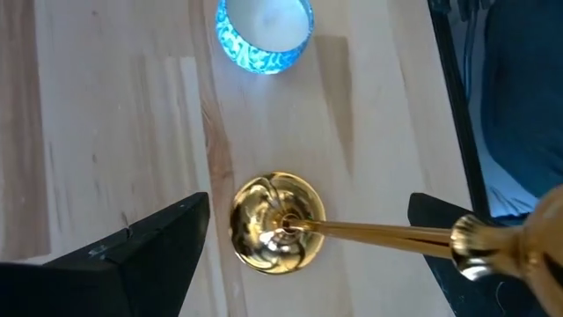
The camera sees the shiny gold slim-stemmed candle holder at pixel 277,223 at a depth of 18.1 centimeters.
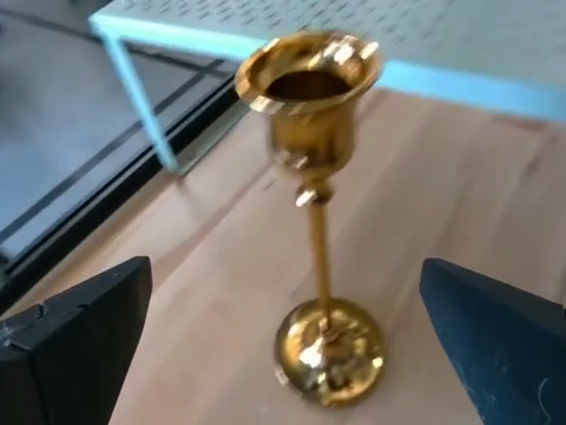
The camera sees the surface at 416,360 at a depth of 22.9 centimeters.
